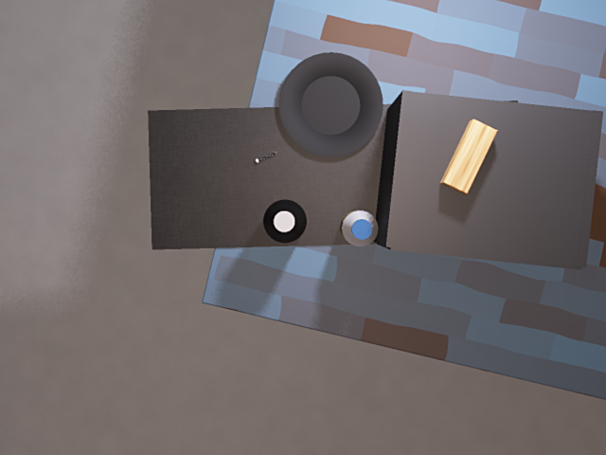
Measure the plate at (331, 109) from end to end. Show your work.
True span: about 16.8 cm
Opposite edges: (323, 53), (338, 156)
Apparent span = sqrt((338 - 323)^2 + (156 - 53)^2) = 104 px
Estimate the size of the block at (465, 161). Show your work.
True span: about 9.7 cm
Opposite edges: (453, 189), (484, 124)
Apparent span = sqrt((484 - 453)^2 + (189 - 124)^2) = 72 px
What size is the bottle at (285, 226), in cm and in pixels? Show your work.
True span: about 6.4 cm
Opposite edges: (285, 199), (285, 242)
Apparent span = 242 - 199 = 43 px
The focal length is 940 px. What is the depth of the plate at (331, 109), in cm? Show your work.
Distance from the camera = focal length * true span / apparent span = 940 * 16.8 / 104 = 151.8 cm
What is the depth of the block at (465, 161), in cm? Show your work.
Distance from the camera = focal length * true span / apparent span = 940 * 9.7 / 72 = 126.6 cm
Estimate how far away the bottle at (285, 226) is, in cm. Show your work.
Distance from the camera = focal length * true span / apparent span = 940 * 6.4 / 43 = 139.9 cm
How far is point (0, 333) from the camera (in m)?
2.473
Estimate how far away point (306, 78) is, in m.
1.520
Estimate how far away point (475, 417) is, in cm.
247.6
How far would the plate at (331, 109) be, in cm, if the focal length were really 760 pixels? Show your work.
Distance from the camera = focal length * true span / apparent span = 760 * 16.8 / 104 = 122.8 cm
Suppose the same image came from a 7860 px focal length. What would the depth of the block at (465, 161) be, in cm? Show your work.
Distance from the camera = focal length * true span / apparent span = 7860 * 9.7 / 72 = 1058.9 cm
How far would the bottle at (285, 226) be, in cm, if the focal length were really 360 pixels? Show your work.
Distance from the camera = focal length * true span / apparent span = 360 * 6.4 / 43 = 53.6 cm
